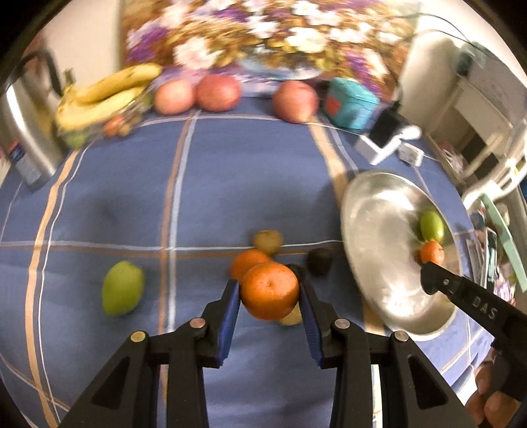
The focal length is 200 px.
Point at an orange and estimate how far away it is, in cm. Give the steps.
Location: (269, 288)
Edges: (245, 306), (295, 275)
Span in pixels = sqrt((295 - 245)^2 + (306 - 275)^2) = 59 px
Real span ≈ 3.4 cm
Depth = focal length * real span / span in pixels = 200 * 3.4 / 59 = 11.5 cm
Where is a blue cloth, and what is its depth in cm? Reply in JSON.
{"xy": [173, 198], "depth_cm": 21.1}
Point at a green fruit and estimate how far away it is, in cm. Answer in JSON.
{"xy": [123, 284], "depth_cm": 13.5}
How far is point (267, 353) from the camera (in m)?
0.158
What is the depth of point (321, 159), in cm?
27.1
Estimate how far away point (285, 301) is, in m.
0.108
